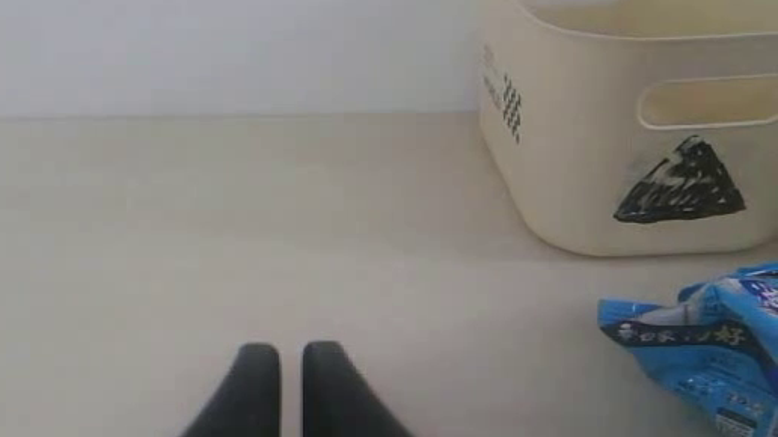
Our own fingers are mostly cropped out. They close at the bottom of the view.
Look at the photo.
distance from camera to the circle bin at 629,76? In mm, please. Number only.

376

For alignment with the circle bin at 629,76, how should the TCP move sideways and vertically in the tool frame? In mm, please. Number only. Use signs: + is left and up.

(-168, 10)

